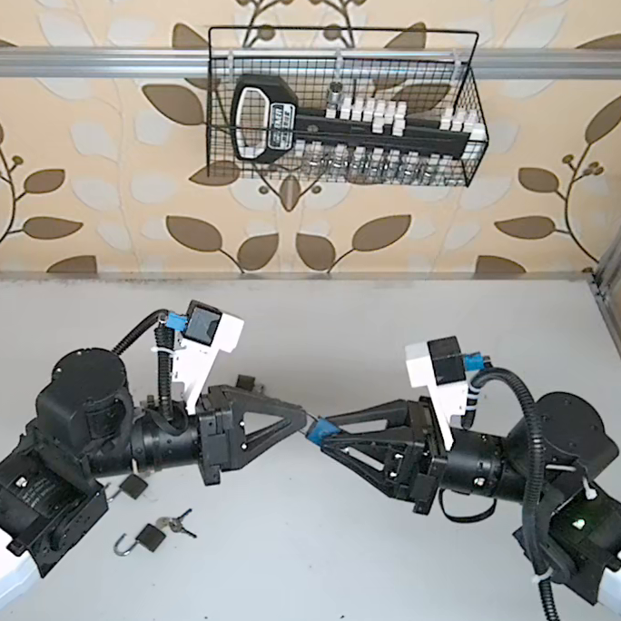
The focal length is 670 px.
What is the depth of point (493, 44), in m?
0.929
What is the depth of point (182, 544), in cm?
91.9
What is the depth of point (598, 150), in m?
1.047
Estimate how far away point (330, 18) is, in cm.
90.7
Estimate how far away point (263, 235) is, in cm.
119.6
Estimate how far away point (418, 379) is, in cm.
55.7
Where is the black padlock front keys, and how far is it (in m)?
(152, 537), 0.915 m
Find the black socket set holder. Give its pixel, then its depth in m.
(269, 121), 0.858 m
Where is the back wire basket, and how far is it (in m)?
(286, 106), 0.840 m
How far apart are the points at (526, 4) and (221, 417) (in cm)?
73.2
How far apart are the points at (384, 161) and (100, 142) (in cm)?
44.9
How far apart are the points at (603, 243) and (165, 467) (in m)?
0.993
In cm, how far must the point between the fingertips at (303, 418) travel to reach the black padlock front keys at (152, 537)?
40.9
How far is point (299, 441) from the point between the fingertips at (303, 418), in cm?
2.2
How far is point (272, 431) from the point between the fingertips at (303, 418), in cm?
3.1
